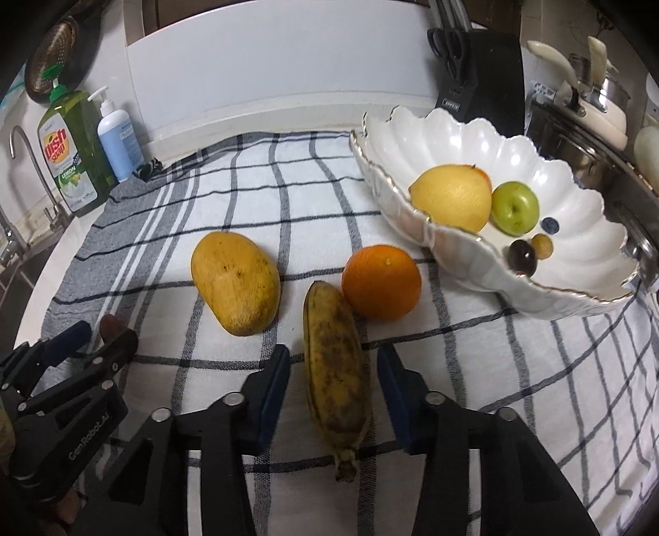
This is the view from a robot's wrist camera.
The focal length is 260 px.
Operator: Does the brown-speckled banana seen at 337,373 or the green apple seen at 515,209 sit farther from the camera? Reply in plain English.
Robot: It would be the green apple.
Operator: At what distance from the camera does the white bowl seen at 511,158 appear? Reply in plain English.
Robot: 0.235 meters, roughly.
Operator: narrower than 0.05 meters, the brown-speckled banana seen at 337,373?
Robot: yes
